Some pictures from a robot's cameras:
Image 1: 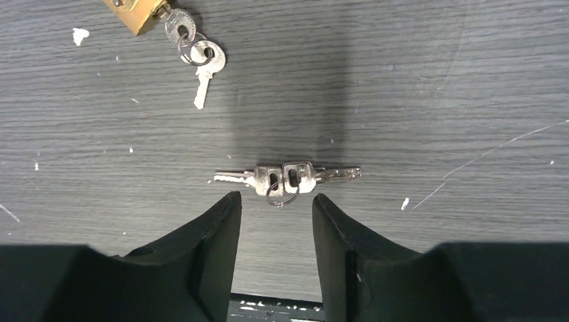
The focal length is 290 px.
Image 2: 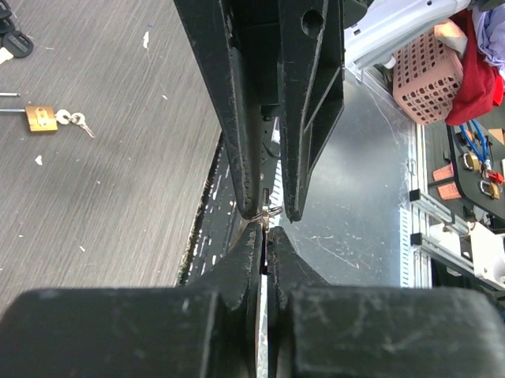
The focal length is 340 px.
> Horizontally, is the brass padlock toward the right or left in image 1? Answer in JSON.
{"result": "left"}
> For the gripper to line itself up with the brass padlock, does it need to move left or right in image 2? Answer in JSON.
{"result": "left"}
